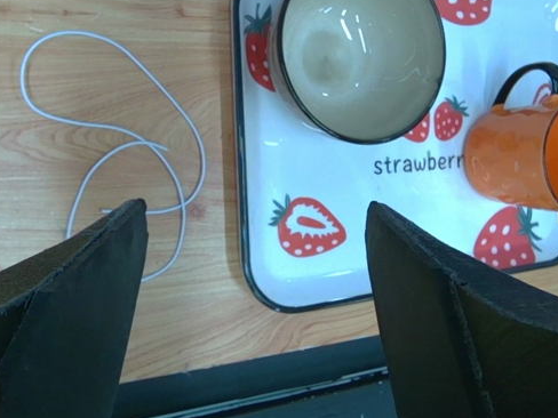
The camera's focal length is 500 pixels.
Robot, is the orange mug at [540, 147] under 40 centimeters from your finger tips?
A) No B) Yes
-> B)
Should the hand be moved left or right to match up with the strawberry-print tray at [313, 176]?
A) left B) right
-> B)
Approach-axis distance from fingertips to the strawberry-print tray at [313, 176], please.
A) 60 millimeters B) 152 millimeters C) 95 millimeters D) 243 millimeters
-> B)
